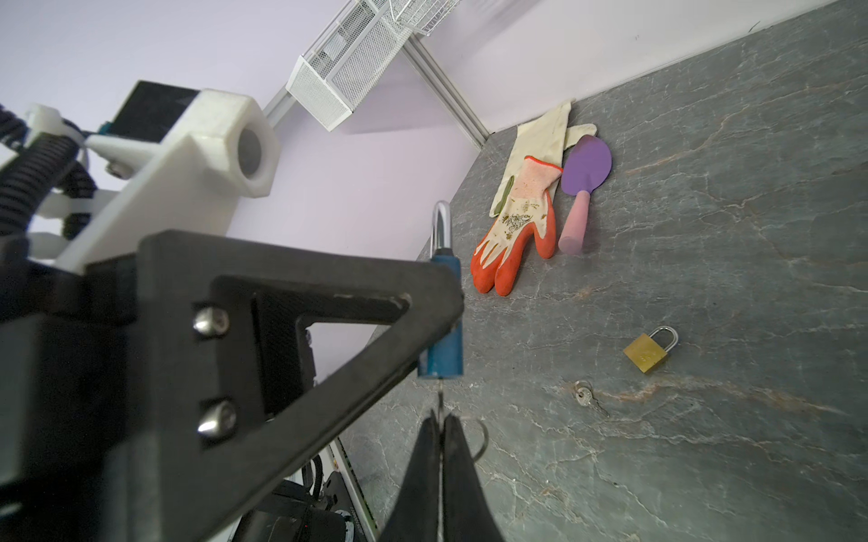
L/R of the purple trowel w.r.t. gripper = Right
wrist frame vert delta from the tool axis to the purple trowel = 0.8 cm up
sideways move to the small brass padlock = 17.9 cm right
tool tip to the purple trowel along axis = 38.9 cm
